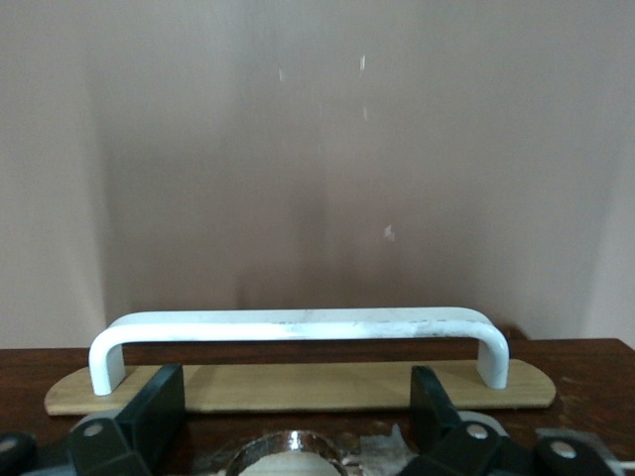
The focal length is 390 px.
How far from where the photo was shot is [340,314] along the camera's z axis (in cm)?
16.8

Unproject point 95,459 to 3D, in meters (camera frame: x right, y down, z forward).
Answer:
(-0.052, 0.051, 0.089)

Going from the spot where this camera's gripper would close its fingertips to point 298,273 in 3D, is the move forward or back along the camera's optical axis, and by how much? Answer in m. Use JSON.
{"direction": "forward", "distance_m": 0.145}

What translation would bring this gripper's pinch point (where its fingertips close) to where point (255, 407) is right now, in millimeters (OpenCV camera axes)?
(-18, 10, 2)

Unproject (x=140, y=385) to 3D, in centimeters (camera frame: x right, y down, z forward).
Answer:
(-8.4, 6.7, 17.8)

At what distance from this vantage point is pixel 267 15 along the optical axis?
0.249 m

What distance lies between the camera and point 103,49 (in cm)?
25.5

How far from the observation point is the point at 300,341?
0.212 meters

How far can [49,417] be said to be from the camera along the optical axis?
17.3 cm

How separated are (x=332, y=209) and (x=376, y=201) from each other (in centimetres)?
3.3

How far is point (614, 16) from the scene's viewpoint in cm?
24.9

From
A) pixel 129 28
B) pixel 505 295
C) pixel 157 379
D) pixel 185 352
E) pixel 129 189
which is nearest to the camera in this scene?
pixel 157 379

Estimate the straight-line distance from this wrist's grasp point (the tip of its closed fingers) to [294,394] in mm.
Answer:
11

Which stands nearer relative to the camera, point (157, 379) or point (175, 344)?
point (157, 379)

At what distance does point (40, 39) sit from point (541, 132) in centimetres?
34.9

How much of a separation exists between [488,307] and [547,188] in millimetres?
105

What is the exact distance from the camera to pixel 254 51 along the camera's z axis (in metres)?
0.256

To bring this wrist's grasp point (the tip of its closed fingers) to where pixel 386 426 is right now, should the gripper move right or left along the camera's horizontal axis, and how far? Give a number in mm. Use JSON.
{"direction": "right", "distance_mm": 38}

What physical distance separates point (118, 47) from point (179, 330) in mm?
207

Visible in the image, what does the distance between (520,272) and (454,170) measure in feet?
0.339

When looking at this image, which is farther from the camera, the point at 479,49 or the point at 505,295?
the point at 505,295

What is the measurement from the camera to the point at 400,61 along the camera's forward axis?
0.848ft

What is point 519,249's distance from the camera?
0.303 metres

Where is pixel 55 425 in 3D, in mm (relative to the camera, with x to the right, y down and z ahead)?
(-117, 81, 168)

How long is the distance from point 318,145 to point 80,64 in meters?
0.170

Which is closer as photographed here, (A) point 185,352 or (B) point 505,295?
(A) point 185,352

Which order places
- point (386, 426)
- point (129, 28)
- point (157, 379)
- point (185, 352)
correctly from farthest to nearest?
1. point (129, 28)
2. point (185, 352)
3. point (386, 426)
4. point (157, 379)
